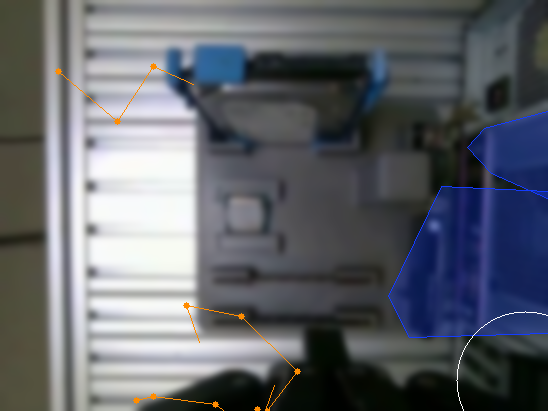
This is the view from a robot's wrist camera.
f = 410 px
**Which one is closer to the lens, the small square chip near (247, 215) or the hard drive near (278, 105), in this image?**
the hard drive

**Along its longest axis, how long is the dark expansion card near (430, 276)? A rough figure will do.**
9 centimeters

